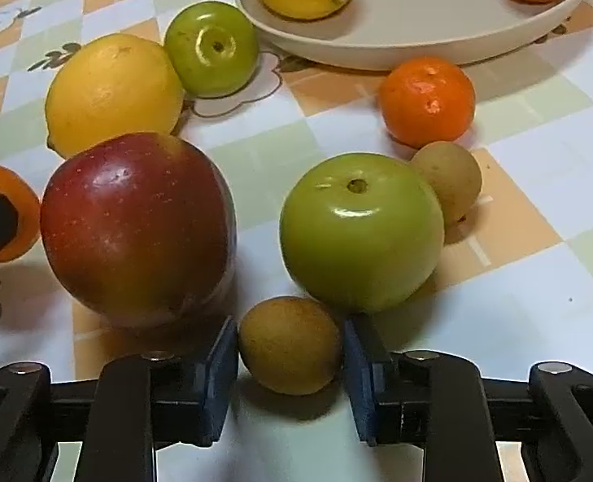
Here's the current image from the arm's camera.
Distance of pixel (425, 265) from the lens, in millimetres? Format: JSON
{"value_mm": 165}
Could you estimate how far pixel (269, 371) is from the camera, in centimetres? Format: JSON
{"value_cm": 14.2}
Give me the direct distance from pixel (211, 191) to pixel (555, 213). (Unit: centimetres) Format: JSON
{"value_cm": 11.6}
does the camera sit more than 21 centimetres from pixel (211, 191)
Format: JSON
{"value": false}
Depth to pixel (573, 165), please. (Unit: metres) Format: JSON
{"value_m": 0.203}
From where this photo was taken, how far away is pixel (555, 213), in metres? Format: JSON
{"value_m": 0.191}
